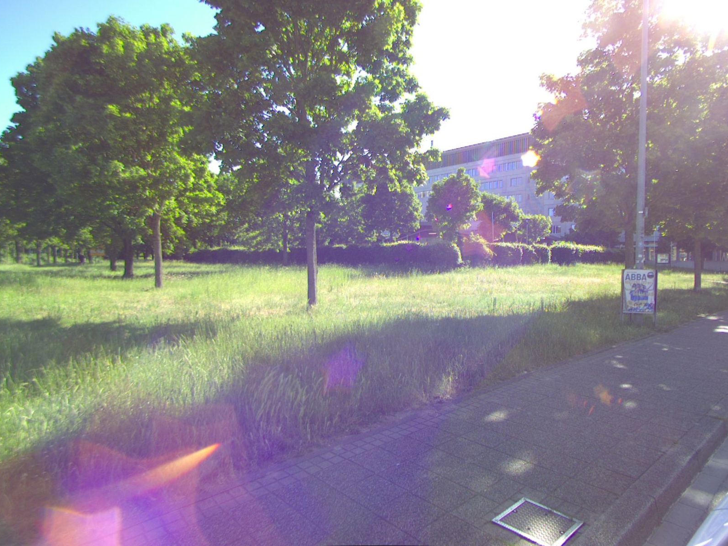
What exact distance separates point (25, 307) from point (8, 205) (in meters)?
20.4

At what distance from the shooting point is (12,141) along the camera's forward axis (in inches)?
910

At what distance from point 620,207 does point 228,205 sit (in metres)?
24.3

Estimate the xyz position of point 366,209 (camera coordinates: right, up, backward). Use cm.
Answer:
(25, 558, -4089)

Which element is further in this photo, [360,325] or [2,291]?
[2,291]

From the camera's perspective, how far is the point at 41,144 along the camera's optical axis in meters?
15.9

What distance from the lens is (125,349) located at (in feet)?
19.4

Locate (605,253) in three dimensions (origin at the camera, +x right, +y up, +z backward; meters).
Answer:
(26.37, 2.04, -48.30)

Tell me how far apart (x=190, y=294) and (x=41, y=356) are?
8.96 metres

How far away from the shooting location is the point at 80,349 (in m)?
5.50

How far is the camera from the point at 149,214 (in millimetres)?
17960

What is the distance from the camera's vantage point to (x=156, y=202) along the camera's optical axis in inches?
699

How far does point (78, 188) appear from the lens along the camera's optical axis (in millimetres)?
16968

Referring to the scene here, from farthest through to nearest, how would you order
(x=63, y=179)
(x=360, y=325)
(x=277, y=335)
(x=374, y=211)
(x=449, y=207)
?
(x=374, y=211)
(x=449, y=207)
(x=63, y=179)
(x=360, y=325)
(x=277, y=335)

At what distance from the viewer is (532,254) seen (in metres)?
38.4

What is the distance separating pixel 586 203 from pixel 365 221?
95.2ft

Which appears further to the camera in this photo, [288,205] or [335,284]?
[335,284]

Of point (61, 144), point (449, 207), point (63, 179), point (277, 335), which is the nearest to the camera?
point (277, 335)

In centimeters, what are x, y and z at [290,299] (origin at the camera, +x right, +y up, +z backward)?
(-208, -73, -1299)

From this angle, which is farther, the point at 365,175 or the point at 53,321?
the point at 365,175

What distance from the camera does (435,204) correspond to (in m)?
36.2

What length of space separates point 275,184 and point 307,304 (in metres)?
2.92

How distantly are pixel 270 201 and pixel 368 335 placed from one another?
17.5ft
